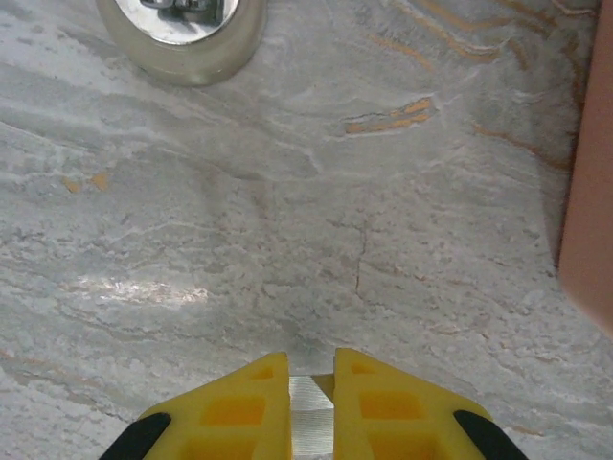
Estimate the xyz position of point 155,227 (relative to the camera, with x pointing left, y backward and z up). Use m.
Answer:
(0.041, -0.101, 0.001)

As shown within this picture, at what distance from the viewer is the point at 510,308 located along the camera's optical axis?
114 millimetres

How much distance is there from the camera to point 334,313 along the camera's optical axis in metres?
0.11

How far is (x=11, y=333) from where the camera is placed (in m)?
0.11

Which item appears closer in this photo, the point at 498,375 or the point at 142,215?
the point at 142,215

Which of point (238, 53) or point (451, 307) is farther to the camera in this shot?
point (451, 307)

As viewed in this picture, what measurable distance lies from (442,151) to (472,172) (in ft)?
0.04

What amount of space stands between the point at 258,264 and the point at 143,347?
0.04m

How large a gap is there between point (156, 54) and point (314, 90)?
0.124 feet

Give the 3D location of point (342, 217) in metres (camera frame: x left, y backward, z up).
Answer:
(-0.010, -0.103, 0.004)

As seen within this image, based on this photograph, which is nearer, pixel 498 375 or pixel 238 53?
pixel 238 53

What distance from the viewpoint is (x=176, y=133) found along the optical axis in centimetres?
9.5

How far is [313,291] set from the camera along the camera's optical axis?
0.356 ft

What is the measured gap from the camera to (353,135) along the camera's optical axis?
98 millimetres

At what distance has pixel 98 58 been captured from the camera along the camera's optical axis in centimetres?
8.9

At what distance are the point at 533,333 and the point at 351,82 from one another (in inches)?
3.73

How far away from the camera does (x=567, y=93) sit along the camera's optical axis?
3.86 inches

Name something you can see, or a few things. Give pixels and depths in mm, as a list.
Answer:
- staple strip [309,402]: 100 mm
